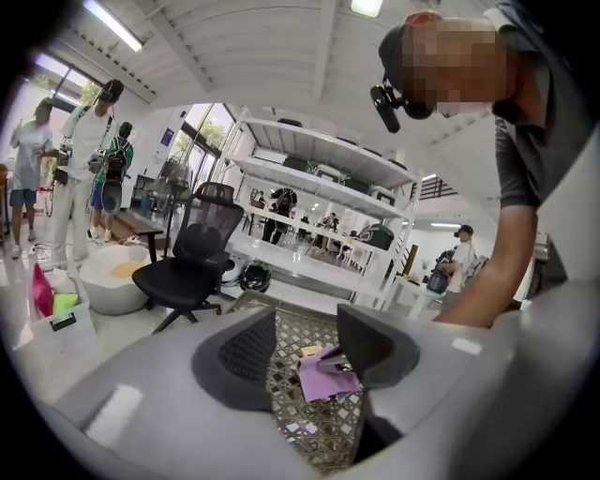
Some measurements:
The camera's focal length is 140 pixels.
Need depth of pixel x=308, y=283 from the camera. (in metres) 1.873 m, roughly.
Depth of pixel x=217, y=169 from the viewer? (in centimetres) Estimated at 112.3 cm.
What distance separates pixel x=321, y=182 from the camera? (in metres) Roughly 1.137 m.
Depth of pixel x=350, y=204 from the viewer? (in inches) I'd estimate 65.4 in.
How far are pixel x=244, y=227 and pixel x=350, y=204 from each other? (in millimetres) Around 3038 mm.
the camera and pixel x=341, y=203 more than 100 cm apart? Yes
